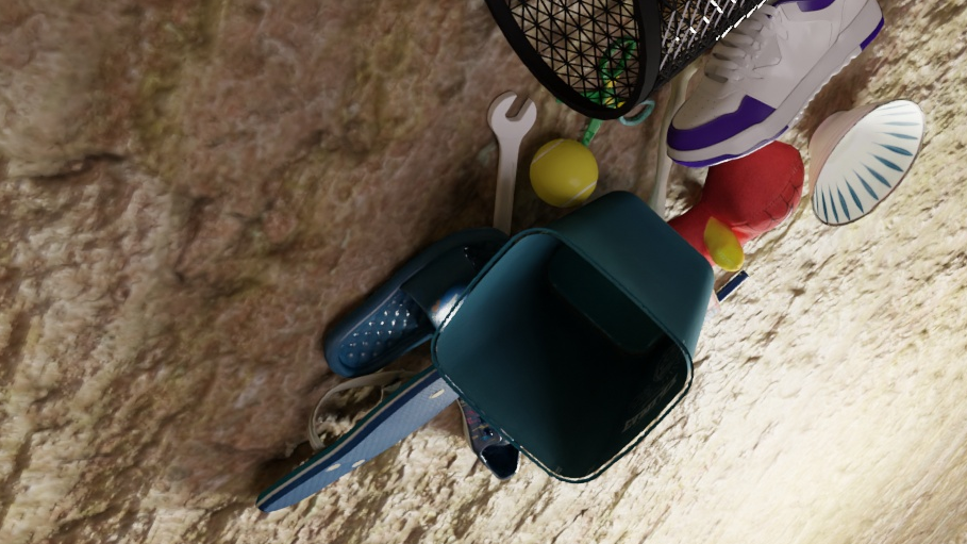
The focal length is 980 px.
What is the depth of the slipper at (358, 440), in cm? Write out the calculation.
Edge pixels: (264, 511), (442, 377)
Actual size across the view ≈ 22.6 cm
Size in the image = √((442 − 264)² + (511 − 377)²) = 223 px
Depth = focal length × actual size / size in the image = 980 × 22.6 / 223 = 99.3 cm
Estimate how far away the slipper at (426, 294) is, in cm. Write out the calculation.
Edge pixels: (332, 372), (501, 231)
Actual size across the view ≈ 21.3 cm
Size in the image = √((501 − 332)² + (372 − 231)²) = 220 px
Depth = focal length × actual size / size in the image = 980 × 21.3 / 220 = 94.9 cm
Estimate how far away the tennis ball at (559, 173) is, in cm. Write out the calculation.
Edge pixels: (529, 173), (599, 173)
Actual size across the view ≈ 6.7 cm
Size in the image = 599 − 529 = 70 px
Depth = focal length × actual size / size in the image = 980 × 6.7 / 70 = 93.8 cm
